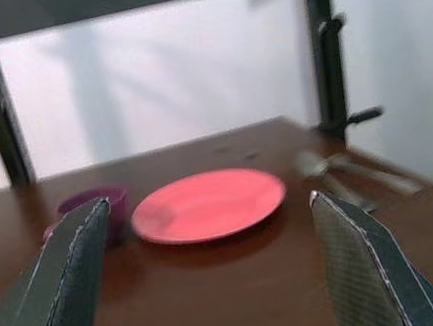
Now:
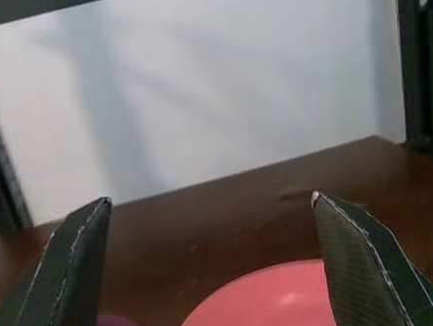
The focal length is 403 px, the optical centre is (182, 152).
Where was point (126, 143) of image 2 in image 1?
[110, 128]
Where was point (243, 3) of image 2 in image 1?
[200, 23]
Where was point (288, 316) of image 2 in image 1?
[203, 196]
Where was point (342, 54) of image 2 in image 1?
[275, 62]
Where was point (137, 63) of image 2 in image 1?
[119, 67]
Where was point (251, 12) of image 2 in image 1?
[206, 29]
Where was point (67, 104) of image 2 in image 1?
[65, 98]
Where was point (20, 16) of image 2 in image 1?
[30, 30]
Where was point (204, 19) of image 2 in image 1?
[170, 34]
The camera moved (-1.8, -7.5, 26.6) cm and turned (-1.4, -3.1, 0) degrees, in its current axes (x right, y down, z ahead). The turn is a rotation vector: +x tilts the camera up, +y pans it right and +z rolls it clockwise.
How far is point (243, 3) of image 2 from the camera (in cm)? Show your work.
In image 1: (200, 23)
Lens distortion: small
Without the rotation = (200, 23) rotated by (1.4, 3.1, 0) degrees = (222, 12)
Shift in x = 222 - 243 = -21 px
Pixels from centre = 222 - 182 = 40 px
Depth = (focal length * move right - pixels from centre * move ahead) / shift = (403 * (-1.8) - 40 * 26.6) / (-21) = (-725.4 - 1064) / (-21) = -1789.4 / (-21) = 85.2 cm
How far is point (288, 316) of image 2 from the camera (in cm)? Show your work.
In image 1: (203, 196)
Lens distortion: small
Without the rotation = (203, 196) rotated by (1.4, 3.1, 0) degrees = (225, 186)
Shift in y = 186 - 316 = -130 px
Pixels from centre = 186 - 152 = 34 px
Depth = (focal length * move down - pixels from centre * move ahead) / shift = (403 * (-7.5) - 34 * 26.6) / (-130) = (-3022.5 - 904.4) / (-130) = -3926.9 / (-130) = 30.2 cm
